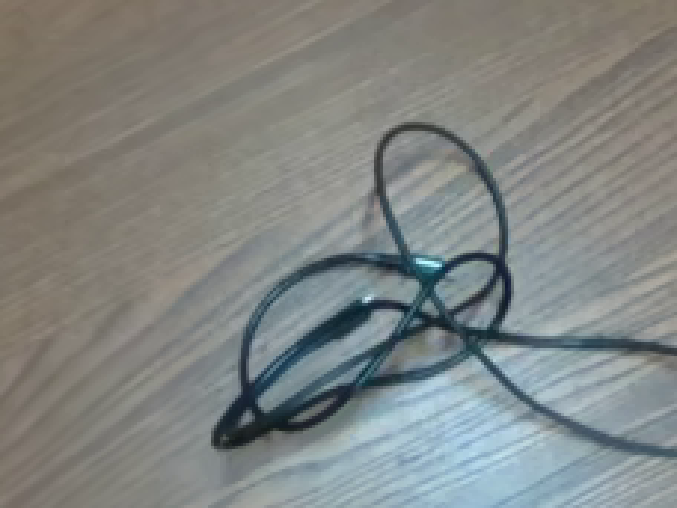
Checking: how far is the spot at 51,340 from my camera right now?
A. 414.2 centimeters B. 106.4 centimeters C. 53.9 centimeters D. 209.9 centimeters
C
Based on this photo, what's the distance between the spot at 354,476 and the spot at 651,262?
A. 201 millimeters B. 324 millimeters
A
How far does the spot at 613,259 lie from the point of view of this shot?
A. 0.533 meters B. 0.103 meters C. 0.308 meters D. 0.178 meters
A
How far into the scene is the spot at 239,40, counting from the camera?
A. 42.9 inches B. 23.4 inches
B
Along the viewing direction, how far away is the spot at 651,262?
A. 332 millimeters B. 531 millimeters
B
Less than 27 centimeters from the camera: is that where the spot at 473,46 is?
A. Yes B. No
B
